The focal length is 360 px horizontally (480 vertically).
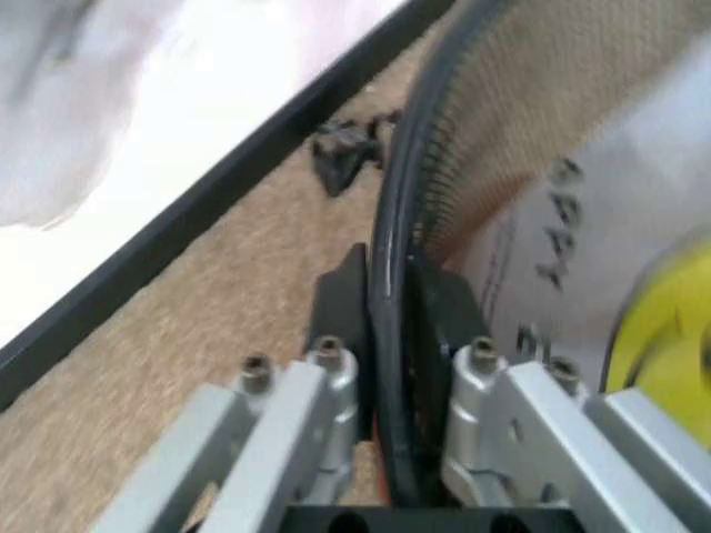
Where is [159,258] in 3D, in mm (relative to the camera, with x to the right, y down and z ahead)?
(-182, -8, 337)

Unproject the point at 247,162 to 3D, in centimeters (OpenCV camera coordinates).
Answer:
(-10.1, -7.6, 34.4)

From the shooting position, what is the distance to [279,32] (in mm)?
283

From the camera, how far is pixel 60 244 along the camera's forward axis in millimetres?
258

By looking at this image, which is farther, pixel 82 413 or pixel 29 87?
pixel 82 413

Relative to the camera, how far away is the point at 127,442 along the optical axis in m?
0.32

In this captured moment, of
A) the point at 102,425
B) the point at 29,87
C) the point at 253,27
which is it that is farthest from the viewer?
the point at 102,425

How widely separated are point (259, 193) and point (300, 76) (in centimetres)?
10.0

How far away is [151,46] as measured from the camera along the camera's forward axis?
0.583 ft

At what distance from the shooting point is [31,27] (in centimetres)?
12.4

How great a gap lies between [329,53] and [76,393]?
331 millimetres

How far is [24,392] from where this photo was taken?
324mm

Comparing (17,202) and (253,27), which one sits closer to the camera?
(17,202)

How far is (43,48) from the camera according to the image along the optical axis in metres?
0.13

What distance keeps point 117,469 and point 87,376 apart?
70 millimetres

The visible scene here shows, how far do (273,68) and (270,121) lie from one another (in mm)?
42

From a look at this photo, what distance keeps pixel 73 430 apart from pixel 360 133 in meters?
0.35

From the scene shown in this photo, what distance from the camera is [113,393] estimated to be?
1.074 feet

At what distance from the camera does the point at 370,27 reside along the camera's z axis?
1.167 ft

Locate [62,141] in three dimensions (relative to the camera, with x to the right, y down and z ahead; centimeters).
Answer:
(-11.5, -3.8, 14.2)

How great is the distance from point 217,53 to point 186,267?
16.5 cm

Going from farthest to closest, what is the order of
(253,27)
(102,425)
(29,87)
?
(102,425) → (253,27) → (29,87)

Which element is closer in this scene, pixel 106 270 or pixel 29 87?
pixel 29 87
